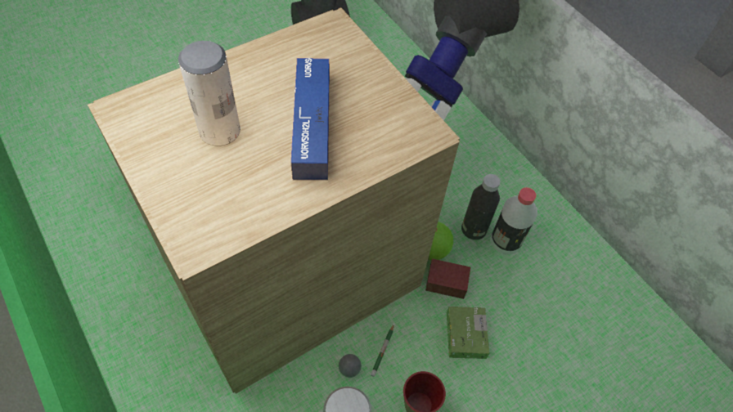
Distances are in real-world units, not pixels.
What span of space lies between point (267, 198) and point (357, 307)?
385mm

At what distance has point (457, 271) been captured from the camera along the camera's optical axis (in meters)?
1.15

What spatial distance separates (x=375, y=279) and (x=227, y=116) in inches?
15.50

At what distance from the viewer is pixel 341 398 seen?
0.94 meters

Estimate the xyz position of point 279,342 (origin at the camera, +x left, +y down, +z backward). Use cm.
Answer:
(13.9, 21.7, -98.2)

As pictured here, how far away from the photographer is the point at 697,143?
1008 millimetres

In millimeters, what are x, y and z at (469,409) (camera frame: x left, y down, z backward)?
(-175, 348, -1050)

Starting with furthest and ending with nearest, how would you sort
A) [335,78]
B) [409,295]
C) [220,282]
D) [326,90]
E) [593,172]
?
[593,172] > [409,295] > [335,78] > [326,90] > [220,282]

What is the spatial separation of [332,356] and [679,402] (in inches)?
24.02

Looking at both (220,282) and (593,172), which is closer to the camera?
(220,282)

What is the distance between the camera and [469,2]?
1.00 metres

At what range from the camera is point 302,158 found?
0.74 meters

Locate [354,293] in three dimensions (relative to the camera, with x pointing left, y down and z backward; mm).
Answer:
(19, 144, -1009)

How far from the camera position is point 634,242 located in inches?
48.96

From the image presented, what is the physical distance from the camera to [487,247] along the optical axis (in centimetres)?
122.7

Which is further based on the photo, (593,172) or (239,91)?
(593,172)

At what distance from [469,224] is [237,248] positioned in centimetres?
60.4

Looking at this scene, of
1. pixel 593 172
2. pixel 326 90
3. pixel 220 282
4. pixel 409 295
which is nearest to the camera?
pixel 220 282

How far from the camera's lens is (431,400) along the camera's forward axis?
1.05 meters

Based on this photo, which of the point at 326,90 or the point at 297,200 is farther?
the point at 326,90

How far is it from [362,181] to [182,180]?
222 mm

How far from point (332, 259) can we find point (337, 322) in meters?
0.24

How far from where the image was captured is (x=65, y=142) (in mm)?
1322
